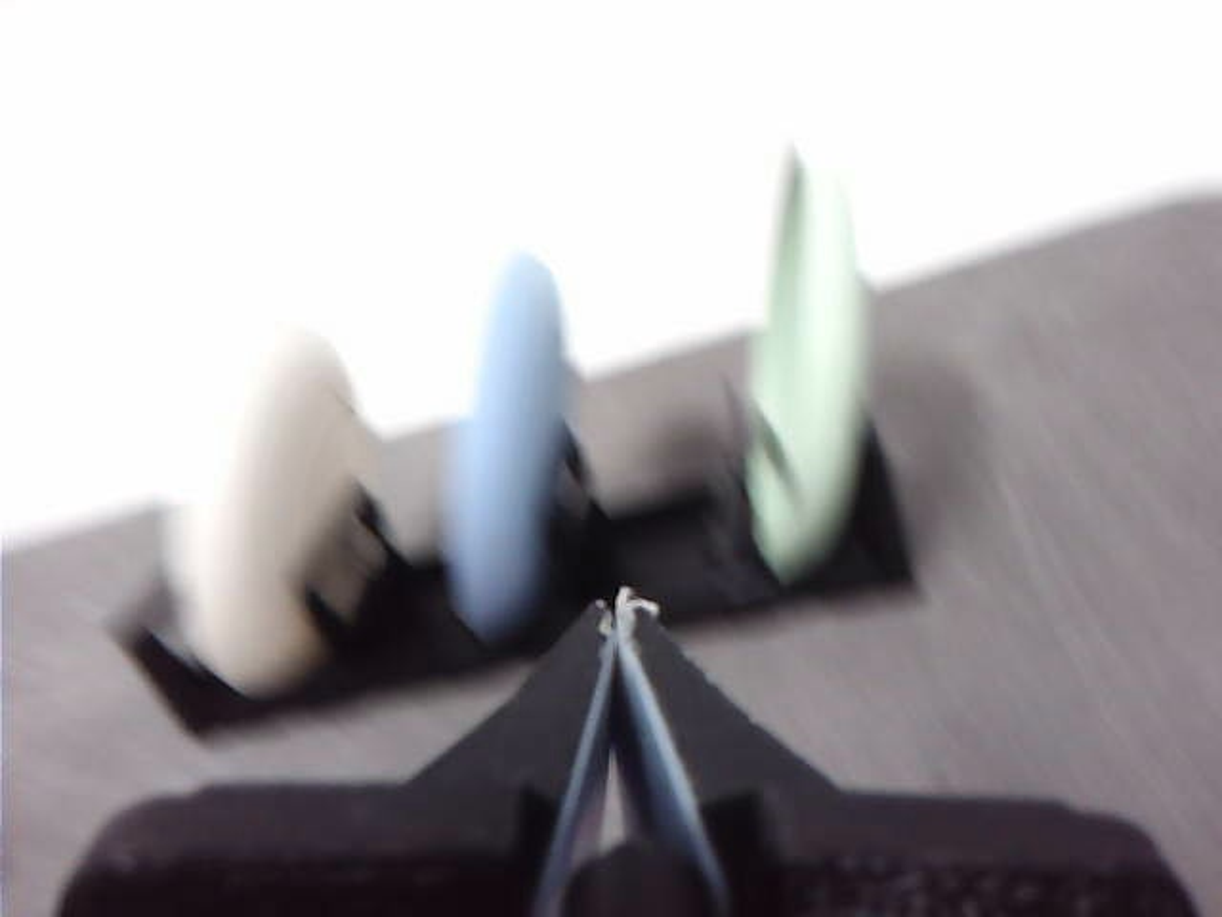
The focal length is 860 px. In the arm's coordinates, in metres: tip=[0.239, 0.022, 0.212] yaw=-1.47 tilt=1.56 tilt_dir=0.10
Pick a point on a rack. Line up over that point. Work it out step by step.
Rack: pixel (667, 566)
Where the gripper would land: below the picture
Offset right in the picture ≈ -0.024 m
Offset up in the picture ≈ 0.310 m
Picture right, in the arm's axes = (cos(yaw), sin(yaw)) = (cos(-1.47), sin(-1.47)) = (0.101, -0.995)
Picture up, in the arm's axes = (-sin(yaw), cos(yaw)) = (0.995, 0.101)
Move = offset right × picture right + offset up × picture up = -0.024 × (0.101, -0.995) + 0.310 × (0.995, 0.101) = (0.306, 0.055) m
New position = tip + move = (0.239, 0.022) + (0.306, 0.055) = (0.545, 0.077) m
Length of the move = √(0.306² + 0.055²) = 0.311 m
Lined up already (within 0.02 m)? 0.311 ≥ 0.02, so no
